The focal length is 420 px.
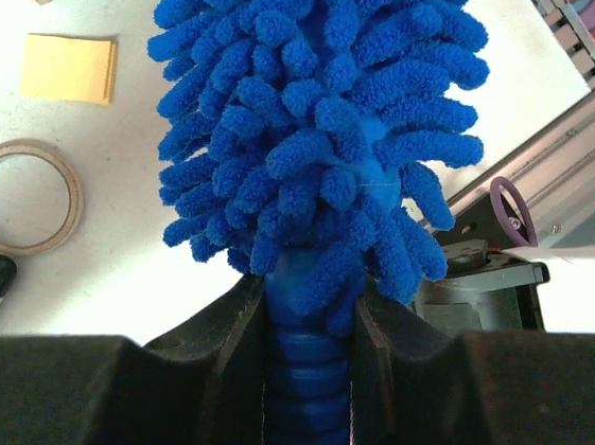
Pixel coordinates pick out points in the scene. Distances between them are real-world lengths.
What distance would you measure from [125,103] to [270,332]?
319 mm

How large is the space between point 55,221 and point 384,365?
37.0 cm

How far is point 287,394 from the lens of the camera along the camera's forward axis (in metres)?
0.104

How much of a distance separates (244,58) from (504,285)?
203mm

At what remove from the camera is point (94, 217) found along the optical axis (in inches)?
14.29

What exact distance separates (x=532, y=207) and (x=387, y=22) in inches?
14.05

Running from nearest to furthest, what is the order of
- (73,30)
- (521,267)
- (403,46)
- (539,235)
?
(403,46) → (521,267) → (73,30) → (539,235)

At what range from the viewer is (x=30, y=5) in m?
0.356

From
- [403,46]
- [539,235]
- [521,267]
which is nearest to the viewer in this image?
[403,46]

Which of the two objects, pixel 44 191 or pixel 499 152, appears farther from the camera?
pixel 499 152

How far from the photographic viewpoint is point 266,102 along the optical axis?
3.84 inches

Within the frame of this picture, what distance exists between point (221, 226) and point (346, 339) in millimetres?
45

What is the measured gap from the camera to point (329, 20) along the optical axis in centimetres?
9.5

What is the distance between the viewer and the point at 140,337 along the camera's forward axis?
0.367 m

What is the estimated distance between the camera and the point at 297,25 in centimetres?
9.8

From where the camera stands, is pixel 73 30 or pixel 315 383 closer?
pixel 315 383

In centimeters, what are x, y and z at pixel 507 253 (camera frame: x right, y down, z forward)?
(13.4, 2.0, 26.1)

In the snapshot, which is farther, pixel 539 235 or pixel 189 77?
pixel 539 235

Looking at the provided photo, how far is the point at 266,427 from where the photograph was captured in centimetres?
10.8

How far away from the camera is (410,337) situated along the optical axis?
7.9 cm

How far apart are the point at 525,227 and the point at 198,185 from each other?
34.6 cm

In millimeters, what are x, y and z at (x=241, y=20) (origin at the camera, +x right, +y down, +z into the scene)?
(-13, -48, 98)

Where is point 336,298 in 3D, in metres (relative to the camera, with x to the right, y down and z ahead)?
(0.010, 0.019, 0.103)
